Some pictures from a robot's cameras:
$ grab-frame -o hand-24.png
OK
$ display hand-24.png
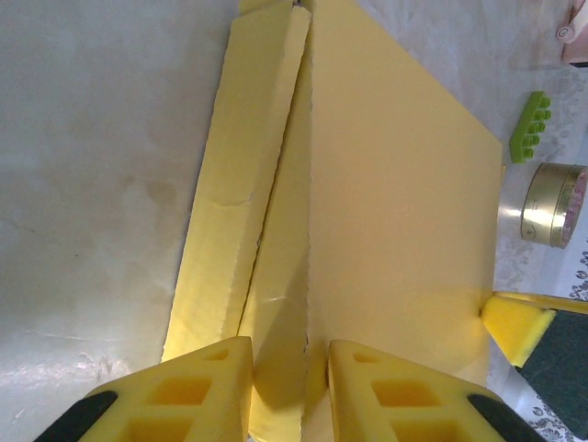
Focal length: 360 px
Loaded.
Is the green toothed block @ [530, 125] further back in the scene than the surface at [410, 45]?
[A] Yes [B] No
A
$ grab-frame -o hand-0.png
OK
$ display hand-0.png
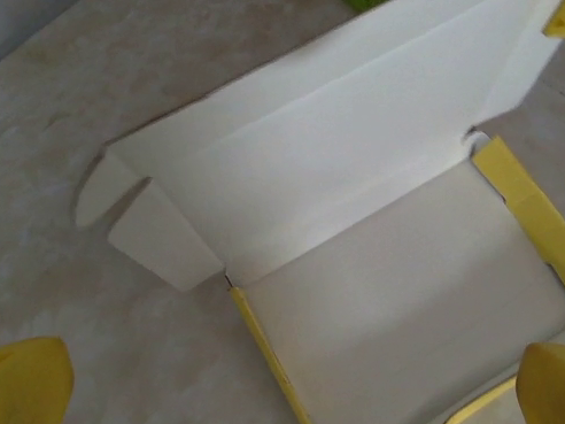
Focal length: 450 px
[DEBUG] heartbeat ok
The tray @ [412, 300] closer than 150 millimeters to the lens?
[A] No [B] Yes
A
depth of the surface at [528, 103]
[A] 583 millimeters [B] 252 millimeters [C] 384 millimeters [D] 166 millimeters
C
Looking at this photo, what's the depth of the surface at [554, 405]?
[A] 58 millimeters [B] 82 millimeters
B
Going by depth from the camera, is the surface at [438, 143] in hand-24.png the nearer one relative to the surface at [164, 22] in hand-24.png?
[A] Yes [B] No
B
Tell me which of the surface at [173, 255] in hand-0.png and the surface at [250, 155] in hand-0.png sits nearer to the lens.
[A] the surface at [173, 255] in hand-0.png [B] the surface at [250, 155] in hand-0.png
B
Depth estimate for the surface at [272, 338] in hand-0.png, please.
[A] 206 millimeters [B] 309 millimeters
B
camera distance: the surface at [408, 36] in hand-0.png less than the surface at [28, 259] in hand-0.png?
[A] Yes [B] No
A
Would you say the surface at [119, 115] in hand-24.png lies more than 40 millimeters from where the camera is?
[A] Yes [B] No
A
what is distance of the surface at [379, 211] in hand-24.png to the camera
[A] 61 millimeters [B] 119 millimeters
B
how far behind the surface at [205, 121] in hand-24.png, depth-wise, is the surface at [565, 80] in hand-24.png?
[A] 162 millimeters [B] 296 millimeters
B
